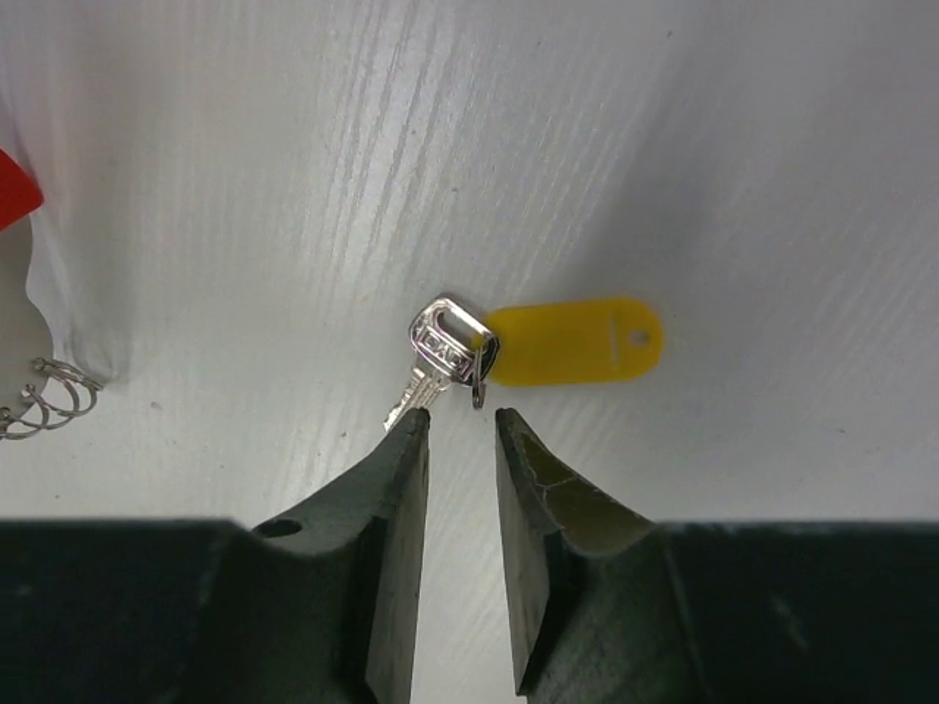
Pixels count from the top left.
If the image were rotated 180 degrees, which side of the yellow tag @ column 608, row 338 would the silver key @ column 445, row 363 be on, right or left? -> right
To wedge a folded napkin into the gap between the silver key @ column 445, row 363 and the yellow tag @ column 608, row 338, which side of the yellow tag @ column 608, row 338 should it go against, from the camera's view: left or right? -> left
